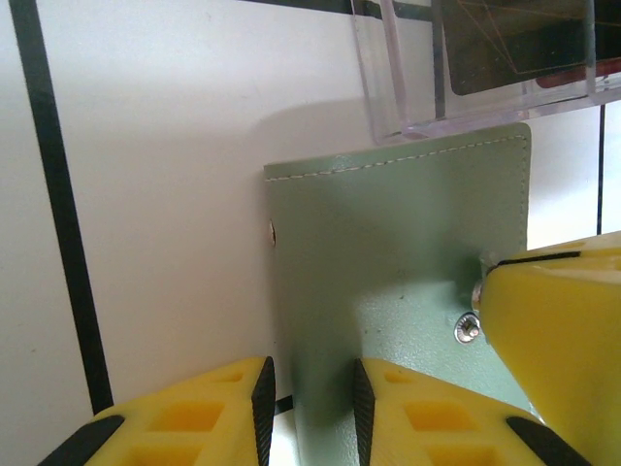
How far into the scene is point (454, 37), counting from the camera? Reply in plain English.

10.7 centimeters, roughly.

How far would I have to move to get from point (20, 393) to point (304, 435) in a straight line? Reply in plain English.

That's roughly 6.3 centimeters.

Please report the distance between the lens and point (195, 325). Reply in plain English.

Looks like 8.7 centimeters.

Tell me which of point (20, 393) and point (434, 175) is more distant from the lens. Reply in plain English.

Point (434, 175) sits farther back.

